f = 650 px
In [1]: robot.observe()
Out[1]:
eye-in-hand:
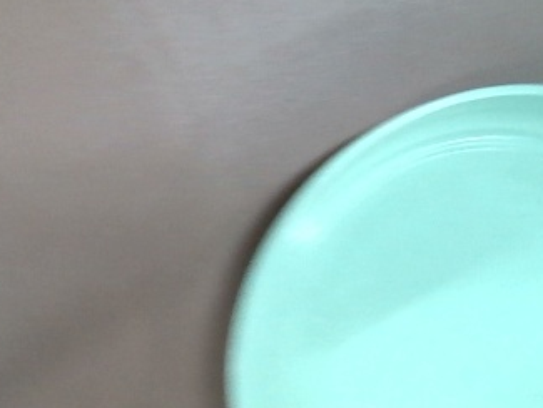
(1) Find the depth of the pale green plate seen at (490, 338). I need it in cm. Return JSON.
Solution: {"estimate_cm": 26.3}
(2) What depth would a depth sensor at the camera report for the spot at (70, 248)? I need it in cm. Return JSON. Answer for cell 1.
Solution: {"estimate_cm": 23.5}
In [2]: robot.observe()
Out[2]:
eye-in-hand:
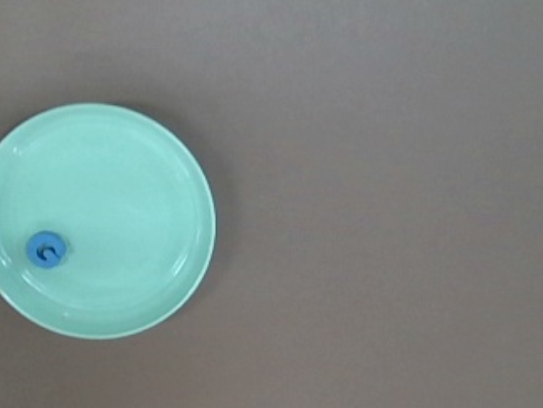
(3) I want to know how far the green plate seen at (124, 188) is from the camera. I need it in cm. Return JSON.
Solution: {"estimate_cm": 53.1}
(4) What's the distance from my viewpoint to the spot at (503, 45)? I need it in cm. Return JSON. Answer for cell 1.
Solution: {"estimate_cm": 25.6}
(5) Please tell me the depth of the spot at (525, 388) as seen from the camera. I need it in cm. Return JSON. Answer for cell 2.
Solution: {"estimate_cm": 63.2}
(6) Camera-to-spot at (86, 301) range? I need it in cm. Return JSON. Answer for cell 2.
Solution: {"estimate_cm": 54.4}
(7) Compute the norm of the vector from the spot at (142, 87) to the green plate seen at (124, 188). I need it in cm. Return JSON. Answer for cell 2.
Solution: {"estimate_cm": 8.3}
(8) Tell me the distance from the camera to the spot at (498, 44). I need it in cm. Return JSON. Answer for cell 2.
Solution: {"estimate_cm": 55.3}
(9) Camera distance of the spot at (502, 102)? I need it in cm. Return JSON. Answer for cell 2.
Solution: {"estimate_cm": 56.4}
